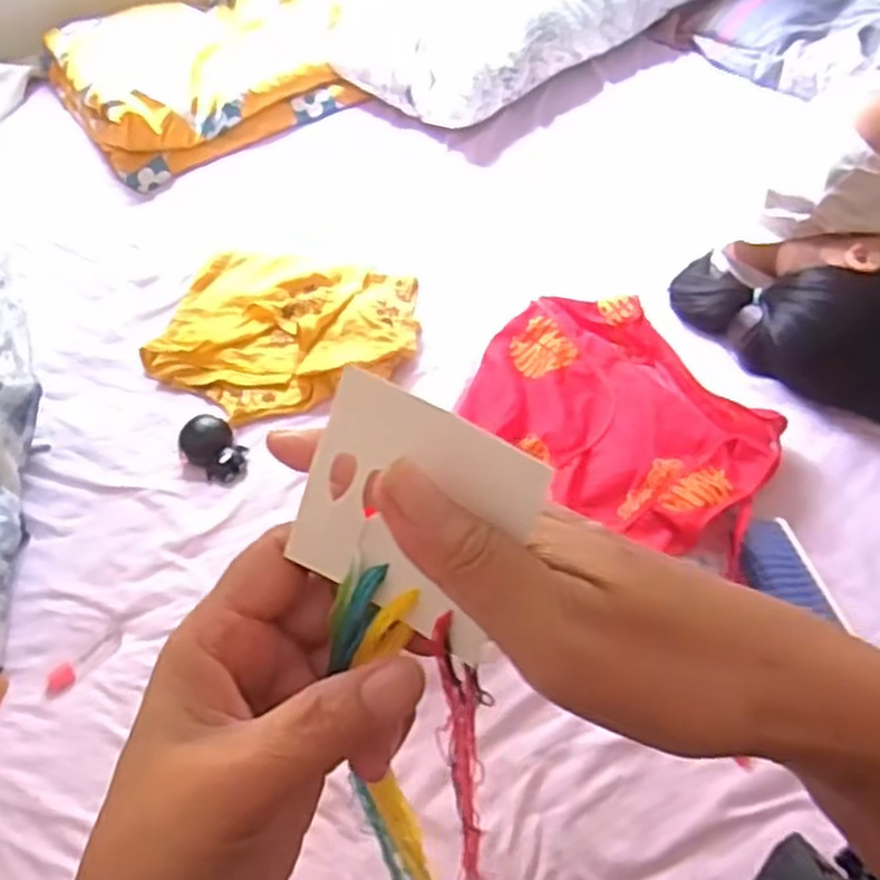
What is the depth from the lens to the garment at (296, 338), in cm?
112.9
